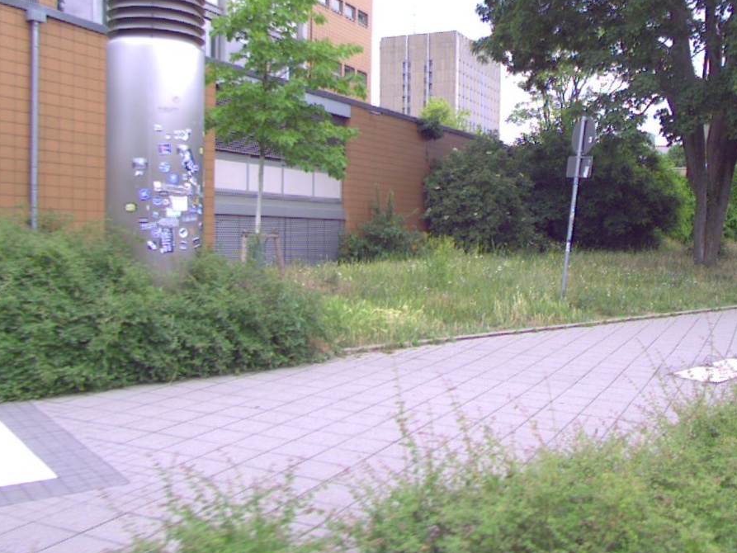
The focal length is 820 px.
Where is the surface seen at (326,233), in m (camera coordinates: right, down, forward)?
(-1.15, -1.19, 23.18)

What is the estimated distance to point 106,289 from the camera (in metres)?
7.24

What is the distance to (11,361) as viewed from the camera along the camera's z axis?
6.65 metres

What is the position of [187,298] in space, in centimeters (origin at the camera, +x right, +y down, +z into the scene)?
(-168, 19, 783)

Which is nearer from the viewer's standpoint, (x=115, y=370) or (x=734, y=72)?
(x=115, y=370)

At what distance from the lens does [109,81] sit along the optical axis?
7.92 metres

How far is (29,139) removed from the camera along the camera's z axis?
14.7 meters

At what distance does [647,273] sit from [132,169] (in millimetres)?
12610

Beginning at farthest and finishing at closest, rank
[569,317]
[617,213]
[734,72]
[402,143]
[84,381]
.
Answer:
[617,213] → [402,143] → [734,72] → [569,317] → [84,381]

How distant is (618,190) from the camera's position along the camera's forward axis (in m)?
30.4

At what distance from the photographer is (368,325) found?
9.34 metres

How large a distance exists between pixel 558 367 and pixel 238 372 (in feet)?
10.3

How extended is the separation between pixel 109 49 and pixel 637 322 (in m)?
7.96

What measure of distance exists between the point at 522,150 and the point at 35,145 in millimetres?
20210

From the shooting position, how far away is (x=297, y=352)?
8130mm

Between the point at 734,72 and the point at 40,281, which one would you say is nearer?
the point at 40,281

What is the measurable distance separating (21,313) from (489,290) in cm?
805

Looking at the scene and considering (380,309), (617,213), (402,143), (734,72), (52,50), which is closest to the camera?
(380,309)

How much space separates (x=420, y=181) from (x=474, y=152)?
2288 mm

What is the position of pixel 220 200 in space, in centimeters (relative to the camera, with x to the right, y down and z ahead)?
(-344, -172, 1943)

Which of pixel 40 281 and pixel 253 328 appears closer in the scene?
pixel 40 281

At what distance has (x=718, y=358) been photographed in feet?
28.8

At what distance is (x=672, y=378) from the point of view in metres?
7.73
